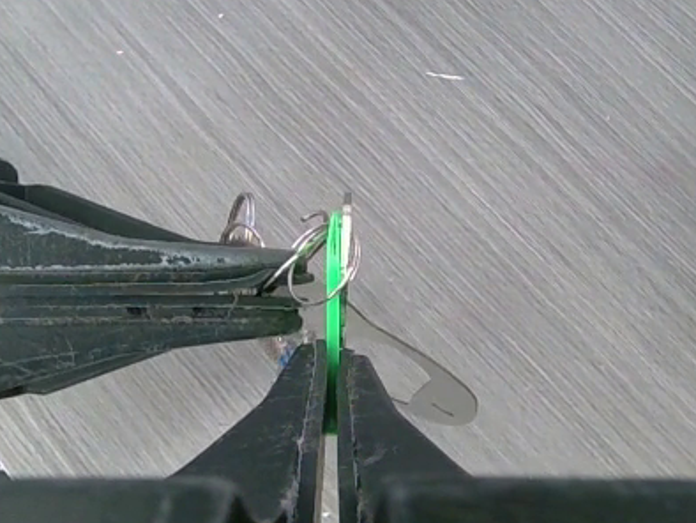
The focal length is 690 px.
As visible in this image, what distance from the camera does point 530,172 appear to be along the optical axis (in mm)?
456

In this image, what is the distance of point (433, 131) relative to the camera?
0.461 m

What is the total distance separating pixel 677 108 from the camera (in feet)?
1.542

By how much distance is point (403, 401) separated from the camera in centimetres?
41.5

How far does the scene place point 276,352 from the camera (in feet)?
1.377

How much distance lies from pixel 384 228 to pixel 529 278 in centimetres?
9.7

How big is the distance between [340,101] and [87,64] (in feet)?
0.565

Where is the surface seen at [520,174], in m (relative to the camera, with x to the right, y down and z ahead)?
(0.113, -0.057, 0.455)

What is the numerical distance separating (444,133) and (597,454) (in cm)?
22.4

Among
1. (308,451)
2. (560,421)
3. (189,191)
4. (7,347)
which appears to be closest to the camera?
(308,451)

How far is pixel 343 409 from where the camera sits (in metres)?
0.108

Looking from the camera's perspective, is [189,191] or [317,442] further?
[189,191]

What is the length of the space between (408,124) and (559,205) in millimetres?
111

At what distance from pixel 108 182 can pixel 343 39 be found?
0.184m

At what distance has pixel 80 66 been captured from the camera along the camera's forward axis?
46.7 cm

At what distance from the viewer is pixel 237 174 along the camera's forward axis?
1.476 feet

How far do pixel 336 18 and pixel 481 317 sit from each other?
0.227 meters

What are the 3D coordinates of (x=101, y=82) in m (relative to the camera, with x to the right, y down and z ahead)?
(-0.165, -0.120, 0.464)

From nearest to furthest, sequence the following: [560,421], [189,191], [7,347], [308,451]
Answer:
[308,451] < [7,347] < [560,421] < [189,191]

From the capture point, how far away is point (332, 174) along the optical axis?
45.2 cm

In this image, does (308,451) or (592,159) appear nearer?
(308,451)

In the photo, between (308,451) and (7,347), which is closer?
(308,451)

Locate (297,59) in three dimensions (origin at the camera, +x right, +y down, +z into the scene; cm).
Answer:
(-3.4, -13.6, 47.2)
